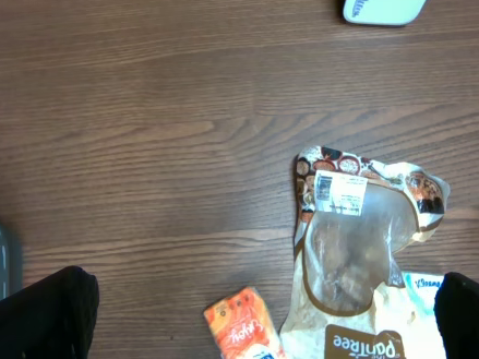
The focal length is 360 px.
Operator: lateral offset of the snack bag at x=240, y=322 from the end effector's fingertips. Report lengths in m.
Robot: 0.019 m left
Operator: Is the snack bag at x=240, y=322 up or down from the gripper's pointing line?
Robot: down
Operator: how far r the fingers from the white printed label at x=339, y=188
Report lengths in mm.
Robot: 241 mm
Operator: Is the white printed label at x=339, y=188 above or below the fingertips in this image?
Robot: above
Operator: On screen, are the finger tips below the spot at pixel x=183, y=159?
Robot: yes
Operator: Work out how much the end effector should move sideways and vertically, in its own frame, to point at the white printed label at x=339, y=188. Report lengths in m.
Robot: 0.071 m right, 0.091 m down
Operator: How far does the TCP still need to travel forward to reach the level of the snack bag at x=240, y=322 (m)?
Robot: 0.154 m
